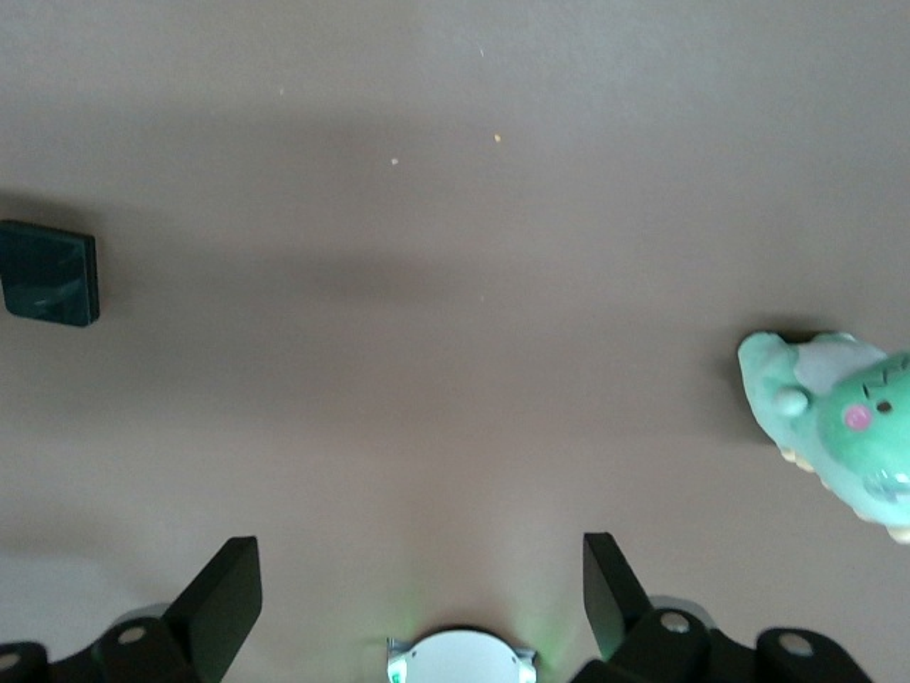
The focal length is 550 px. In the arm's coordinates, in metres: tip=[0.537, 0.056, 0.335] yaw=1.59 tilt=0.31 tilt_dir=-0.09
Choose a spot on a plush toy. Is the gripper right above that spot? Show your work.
Plush toy: pixel (839, 427)
Where the gripper would land: (454, 249)
Offset right in the picture ≈ 0.273 m
Offset up in the picture ≈ -0.094 m
Picture right, in the arm's axes = (cos(yaw), sin(yaw)) = (cos(1.59), sin(1.59)) = (-0.019, 1.000)
Picture up, in the arm's axes = (-sin(yaw), cos(yaw)) = (-1.000, -0.019)
Move = offset right * picture right + offset up * picture up = 0.273 * (-0.019, 1.000) + (-0.094) * (-1.000, -0.019) = (0.089, 0.275) m
Target = tip + move = (0.537, 0.056) + (0.089, 0.275) = (0.626, 0.331) m
Length of the move = sqrt(0.089^2 + 0.275^2) = 0.289 m
Lined up (within 0.02 m)? 0.289 >= 0.02, so no
